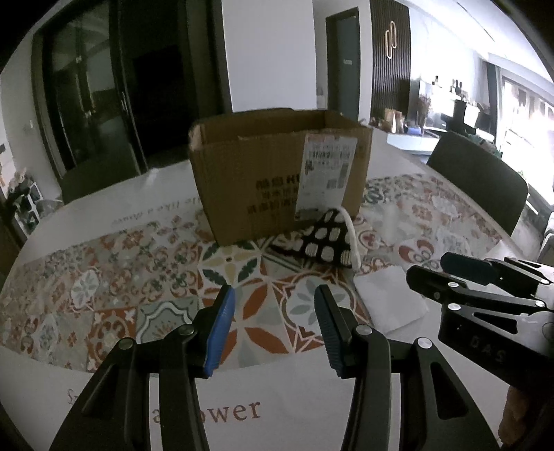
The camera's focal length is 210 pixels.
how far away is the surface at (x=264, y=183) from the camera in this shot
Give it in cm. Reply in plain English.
25.3 cm from the camera.

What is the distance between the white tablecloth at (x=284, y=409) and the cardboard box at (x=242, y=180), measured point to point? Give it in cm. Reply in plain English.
I get 24.9 cm.

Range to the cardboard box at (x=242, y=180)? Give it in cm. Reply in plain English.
Somewhere near 24.4 cm.

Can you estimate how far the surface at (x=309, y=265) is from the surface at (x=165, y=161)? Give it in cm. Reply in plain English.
Straight line: 159.7 cm.

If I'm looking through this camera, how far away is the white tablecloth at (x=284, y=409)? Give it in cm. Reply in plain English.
I'd estimate 14.8 cm.

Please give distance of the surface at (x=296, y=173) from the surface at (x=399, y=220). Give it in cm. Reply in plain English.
approx 21.5 cm

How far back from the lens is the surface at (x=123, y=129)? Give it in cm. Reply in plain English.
112.6 cm.

